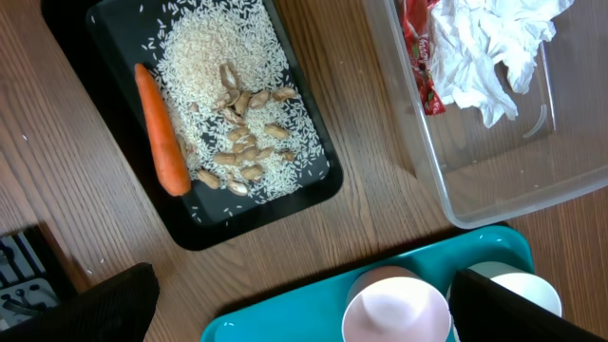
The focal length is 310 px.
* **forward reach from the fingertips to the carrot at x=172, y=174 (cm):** 20.6
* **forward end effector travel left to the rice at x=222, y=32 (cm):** 25.5
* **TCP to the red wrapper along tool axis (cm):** 23.6
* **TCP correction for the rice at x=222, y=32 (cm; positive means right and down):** [-8.0, -6.3]
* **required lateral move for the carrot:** left
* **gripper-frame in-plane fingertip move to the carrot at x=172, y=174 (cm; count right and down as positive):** [-13.4, 6.6]
